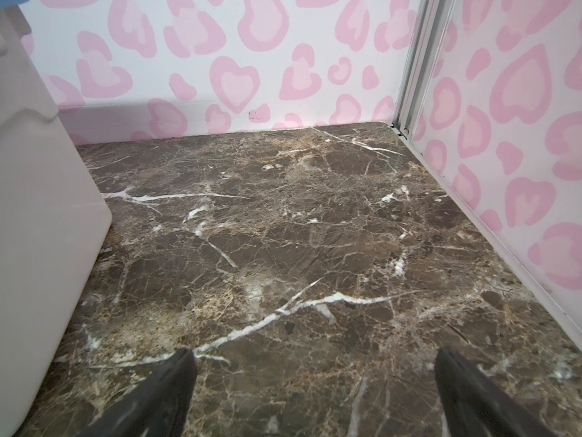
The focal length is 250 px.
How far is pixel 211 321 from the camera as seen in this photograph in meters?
0.196

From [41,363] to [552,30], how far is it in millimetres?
489

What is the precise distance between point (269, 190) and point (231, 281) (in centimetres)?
11.9

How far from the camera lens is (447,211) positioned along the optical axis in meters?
0.264

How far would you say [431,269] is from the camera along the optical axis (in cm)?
21.5

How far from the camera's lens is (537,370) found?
0.157 meters

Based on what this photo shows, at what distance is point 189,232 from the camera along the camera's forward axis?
0.260m

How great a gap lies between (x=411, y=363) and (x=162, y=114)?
0.450m

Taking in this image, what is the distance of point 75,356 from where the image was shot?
0.186 meters

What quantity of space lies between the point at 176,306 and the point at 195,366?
0.392ft

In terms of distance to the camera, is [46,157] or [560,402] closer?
[560,402]

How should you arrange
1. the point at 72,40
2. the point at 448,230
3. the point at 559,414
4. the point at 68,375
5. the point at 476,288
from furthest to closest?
1. the point at 72,40
2. the point at 448,230
3. the point at 476,288
4. the point at 68,375
5. the point at 559,414

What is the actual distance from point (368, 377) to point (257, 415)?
75 millimetres

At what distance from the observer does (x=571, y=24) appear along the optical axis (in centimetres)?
20.6

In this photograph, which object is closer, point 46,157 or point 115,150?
point 46,157

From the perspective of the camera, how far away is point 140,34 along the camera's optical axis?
0.345 m

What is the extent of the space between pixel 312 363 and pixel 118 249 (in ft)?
0.670

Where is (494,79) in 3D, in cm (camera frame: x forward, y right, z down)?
(28.4, 25.2, -16.1)

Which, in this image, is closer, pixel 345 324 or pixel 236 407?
pixel 236 407

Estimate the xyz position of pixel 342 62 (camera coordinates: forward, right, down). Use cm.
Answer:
(39.0, 8.3, -23.2)

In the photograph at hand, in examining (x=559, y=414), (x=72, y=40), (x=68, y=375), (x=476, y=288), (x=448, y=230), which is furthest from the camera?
(x=72, y=40)

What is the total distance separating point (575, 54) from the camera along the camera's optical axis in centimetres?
20.5

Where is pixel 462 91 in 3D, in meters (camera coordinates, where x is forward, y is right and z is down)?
(0.331, 0.246, -0.169)
